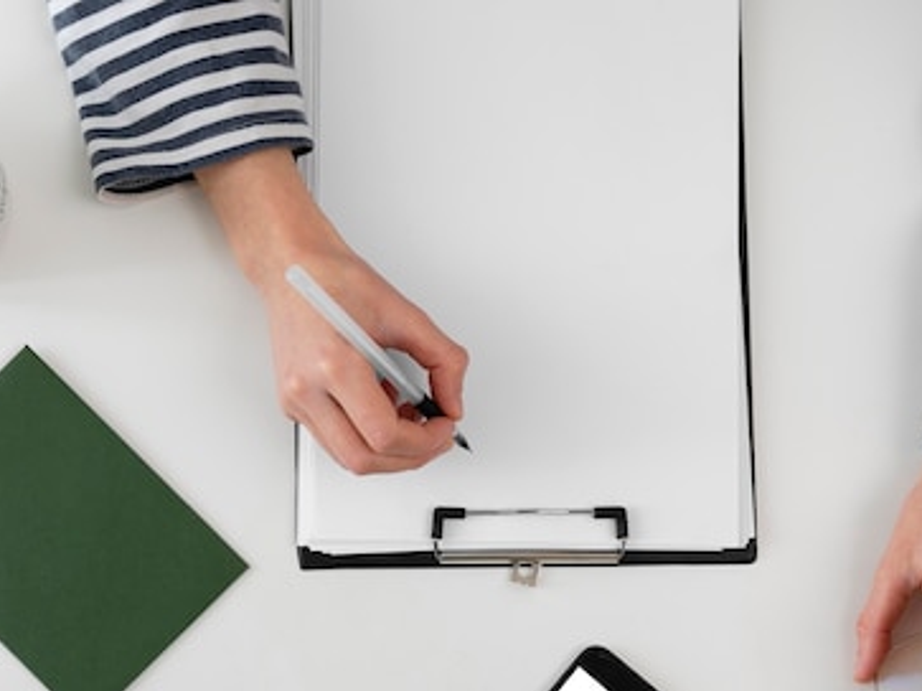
Q: How much jaw opening does the white pen at (367, 346) require? Roughly is fine.
A: 9 millimetres
